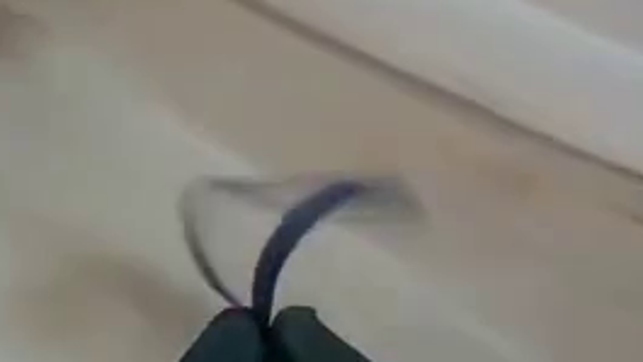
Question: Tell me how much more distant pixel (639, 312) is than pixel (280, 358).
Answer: Depth difference is 0.117 m.

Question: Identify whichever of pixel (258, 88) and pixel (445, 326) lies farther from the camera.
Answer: Pixel (258, 88) is more distant.

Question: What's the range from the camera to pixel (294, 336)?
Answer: I'd estimate 0.094 m.

